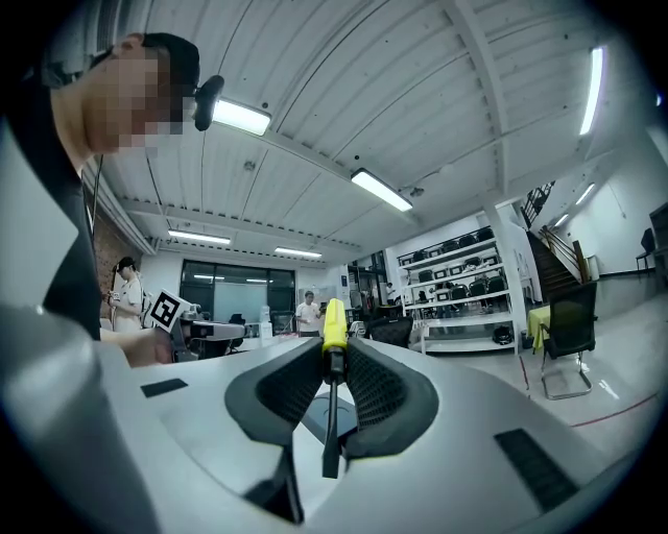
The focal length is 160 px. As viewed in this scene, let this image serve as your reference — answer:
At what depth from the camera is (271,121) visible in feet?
3.89

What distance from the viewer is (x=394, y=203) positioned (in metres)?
2.14

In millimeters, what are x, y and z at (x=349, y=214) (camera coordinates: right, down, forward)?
(271, -918, 2994)

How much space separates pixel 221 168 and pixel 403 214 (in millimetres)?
2992

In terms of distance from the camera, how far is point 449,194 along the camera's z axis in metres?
2.42

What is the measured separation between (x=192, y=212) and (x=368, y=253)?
4314 mm

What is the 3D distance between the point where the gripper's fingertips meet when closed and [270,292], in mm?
4994

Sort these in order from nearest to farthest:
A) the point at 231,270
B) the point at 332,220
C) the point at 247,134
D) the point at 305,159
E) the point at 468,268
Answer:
the point at 247,134, the point at 305,159, the point at 468,268, the point at 332,220, the point at 231,270

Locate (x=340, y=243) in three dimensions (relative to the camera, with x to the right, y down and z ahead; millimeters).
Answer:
(154, -494, 4334)

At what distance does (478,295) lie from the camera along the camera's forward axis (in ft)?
6.64

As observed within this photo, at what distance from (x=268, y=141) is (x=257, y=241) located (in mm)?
2976

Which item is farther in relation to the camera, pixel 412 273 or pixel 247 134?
pixel 412 273

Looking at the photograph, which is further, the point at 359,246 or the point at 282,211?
the point at 359,246

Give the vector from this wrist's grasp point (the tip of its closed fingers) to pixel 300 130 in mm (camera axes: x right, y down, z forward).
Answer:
(-357, -1406, 1235)

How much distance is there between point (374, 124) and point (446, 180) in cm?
161.5

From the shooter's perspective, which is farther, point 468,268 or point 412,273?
point 412,273

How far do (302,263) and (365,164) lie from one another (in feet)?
11.86

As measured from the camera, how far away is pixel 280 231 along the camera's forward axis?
3.27 meters

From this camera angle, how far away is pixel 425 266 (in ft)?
10.33

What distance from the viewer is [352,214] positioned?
3.00 meters

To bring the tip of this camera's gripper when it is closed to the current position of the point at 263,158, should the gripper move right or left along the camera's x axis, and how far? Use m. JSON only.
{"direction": "left", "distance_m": 0.849}

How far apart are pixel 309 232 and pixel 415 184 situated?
2398 mm

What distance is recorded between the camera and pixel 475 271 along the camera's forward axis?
206.3 centimetres

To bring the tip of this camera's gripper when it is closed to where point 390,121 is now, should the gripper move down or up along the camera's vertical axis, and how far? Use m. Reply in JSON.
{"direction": "up", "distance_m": 1.509}

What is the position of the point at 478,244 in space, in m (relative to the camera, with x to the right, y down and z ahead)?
(2.387, -0.279, 2.090)

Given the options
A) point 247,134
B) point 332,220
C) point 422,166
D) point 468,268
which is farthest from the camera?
point 332,220

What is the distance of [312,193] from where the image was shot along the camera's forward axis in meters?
2.34
